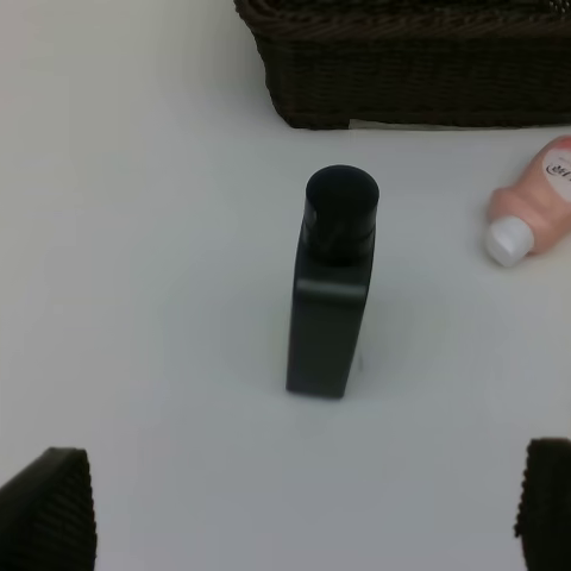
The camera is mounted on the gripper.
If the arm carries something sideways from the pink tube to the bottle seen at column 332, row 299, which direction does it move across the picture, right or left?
Left.
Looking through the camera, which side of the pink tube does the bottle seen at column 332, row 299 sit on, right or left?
Left.
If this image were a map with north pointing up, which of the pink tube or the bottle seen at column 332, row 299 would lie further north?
The pink tube.
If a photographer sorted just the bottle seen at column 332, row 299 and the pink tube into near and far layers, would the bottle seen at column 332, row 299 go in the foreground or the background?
The foreground.
